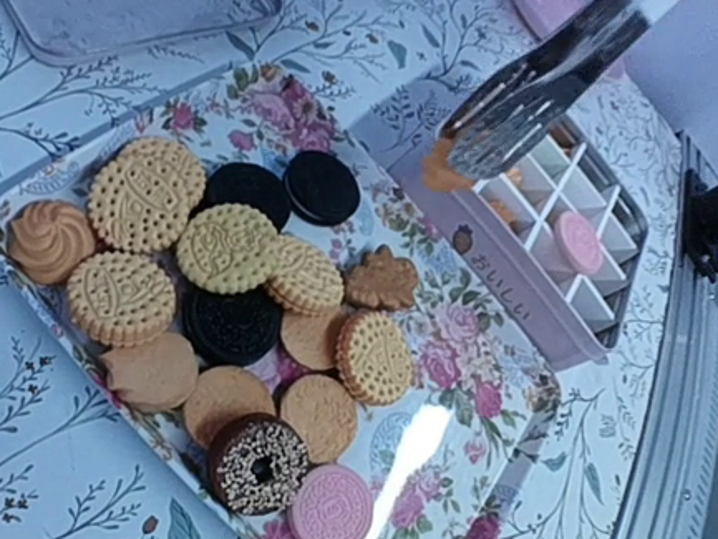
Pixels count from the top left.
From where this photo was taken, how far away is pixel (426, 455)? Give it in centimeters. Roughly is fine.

About 29 cm.

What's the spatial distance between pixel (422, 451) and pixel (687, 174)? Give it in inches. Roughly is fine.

About 26 in.

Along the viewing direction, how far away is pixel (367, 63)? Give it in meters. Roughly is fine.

About 0.41 m.

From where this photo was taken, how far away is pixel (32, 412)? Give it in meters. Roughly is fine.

About 0.20 m.

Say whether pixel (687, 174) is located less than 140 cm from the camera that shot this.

Yes.

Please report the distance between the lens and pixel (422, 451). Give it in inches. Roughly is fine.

About 12 in.

